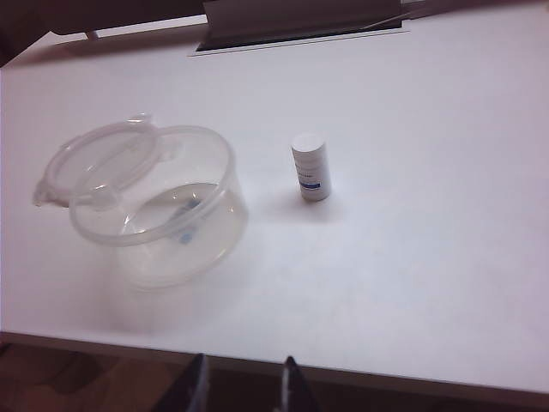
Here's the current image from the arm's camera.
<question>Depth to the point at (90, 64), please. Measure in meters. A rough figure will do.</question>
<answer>0.81</answer>
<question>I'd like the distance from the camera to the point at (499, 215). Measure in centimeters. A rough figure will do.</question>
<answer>35</answer>
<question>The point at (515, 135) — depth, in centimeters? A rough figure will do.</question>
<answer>42</answer>
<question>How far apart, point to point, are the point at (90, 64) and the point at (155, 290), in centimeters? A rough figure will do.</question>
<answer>64</answer>
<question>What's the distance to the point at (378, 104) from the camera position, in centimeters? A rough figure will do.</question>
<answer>51</answer>
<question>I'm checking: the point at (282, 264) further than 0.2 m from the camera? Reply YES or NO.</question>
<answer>YES</answer>
